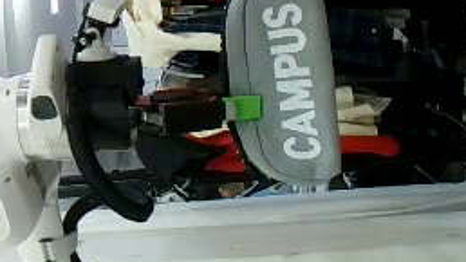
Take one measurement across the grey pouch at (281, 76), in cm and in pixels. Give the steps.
Physical span ≈ 10.0 cm
Edge pixels: (227, 82), (333, 72)
Span in the image = √((333 − 227)² + (82 − 72)²) = 106 px
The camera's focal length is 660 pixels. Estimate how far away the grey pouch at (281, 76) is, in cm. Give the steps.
Depth = focal length × physical span ÷ span in the image = 660 × 10.0 ÷ 106 = 62.3 cm
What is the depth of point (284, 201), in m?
2.359
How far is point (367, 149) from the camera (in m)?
2.076
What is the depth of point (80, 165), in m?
0.573
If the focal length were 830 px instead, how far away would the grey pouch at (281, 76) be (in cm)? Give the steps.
Depth = focal length × physical span ÷ span in the image = 830 × 10.0 ÷ 106 = 78.3 cm
